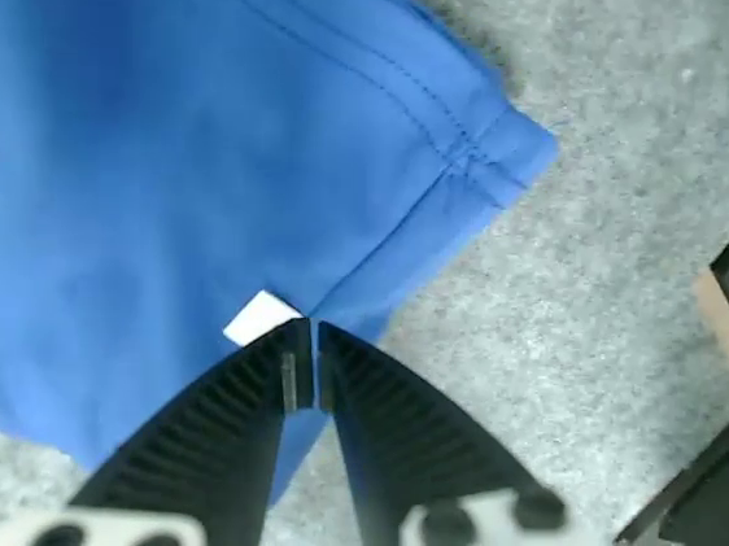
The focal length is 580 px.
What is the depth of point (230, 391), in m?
0.11
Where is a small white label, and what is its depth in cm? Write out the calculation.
Position in the image: (265, 311)
Opposite edges: (225, 333), (284, 302)
Size in the image = sqrt((284 - 225)**2 + (333 - 302)**2) = 67 px
Actual size ~ 2.1 cm
Depth = focal length * actual size / size in the image = 580 * 2.1 / 67 = 18.2 cm
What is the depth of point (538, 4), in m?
0.15
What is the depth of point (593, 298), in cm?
18.7
